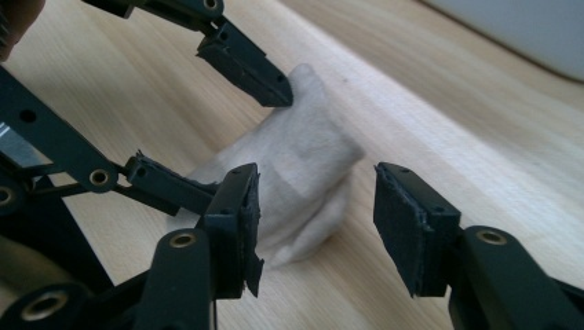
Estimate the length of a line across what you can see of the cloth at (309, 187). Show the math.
Actual size ≈ 4.7 cm
Edges: (252, 130), (342, 220)
Size in pixels = sqrt((342 - 252)^2 + (220 - 130)^2) = 127 px
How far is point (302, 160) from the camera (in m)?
0.09
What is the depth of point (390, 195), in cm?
8.4
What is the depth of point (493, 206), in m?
0.13
